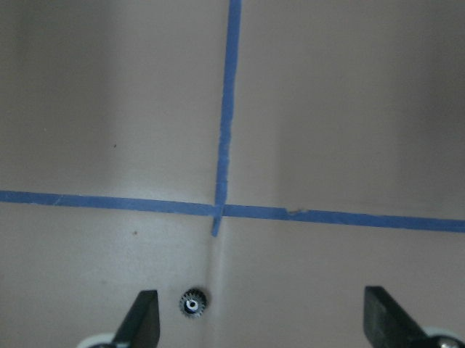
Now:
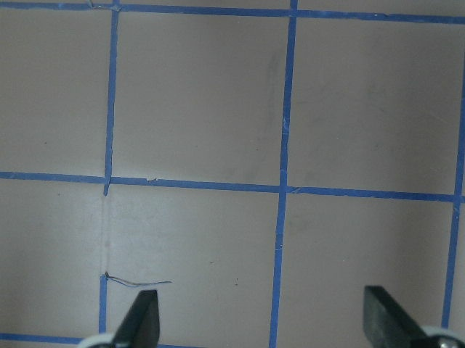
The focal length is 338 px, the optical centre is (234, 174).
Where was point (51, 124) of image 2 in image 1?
[124, 114]
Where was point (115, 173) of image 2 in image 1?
[233, 199]
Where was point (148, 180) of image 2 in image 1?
[289, 210]
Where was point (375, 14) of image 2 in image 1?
out of view
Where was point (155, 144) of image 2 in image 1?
[303, 150]
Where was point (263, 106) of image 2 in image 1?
out of view
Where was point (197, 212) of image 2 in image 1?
[375, 268]
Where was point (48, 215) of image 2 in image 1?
[116, 267]
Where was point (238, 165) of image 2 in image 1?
[450, 187]
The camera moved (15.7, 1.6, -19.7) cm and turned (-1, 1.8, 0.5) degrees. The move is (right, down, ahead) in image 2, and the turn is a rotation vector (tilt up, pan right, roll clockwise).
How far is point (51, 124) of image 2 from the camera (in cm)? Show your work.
Same point in image 1: (124, 114)
Lens distortion: small
Without the rotation = (124, 114) rotated by (1, -1.8, -0.5) degrees = (111, 108)
Disparity in x = 111 − 51 = 60 px
Pixels from centre = 111 − 234 = -123 px
Depth = (focal length × move right − pixels from centre × move ahead) / disparity = (338 × 15.7 − (-123) × (-19.7)) / 60 = (5306.6 − 2423.1) / 60 = 2883.5 / 60 = 48.1 cm
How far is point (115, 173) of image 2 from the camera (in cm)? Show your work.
Same point in image 1: (233, 199)
Lens distortion: small
Without the rotation = (233, 199) rotated by (1, -1.8, -0.5) degrees = (223, 193)
Disparity in x = 223 − 115 = 108 px
Pixels from centre = 223 − 234 = -11 px
Depth = (focal length × move right − pixels from centre × move ahead) / disparity = (338 × 15.7 − (-11) × (-19.7)) / 108 = (5306.6 − 216.7) / 108 = 5089.9 / 108 = 47.1 cm
